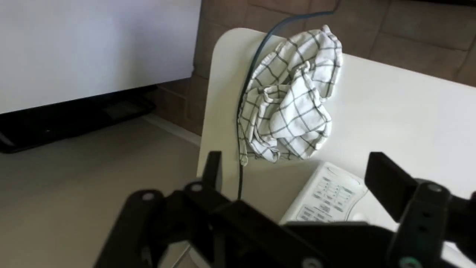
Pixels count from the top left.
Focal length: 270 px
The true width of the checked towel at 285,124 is 6.7 inches.
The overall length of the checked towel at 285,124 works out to 10.9 inches.
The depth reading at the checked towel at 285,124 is 22.0 inches.
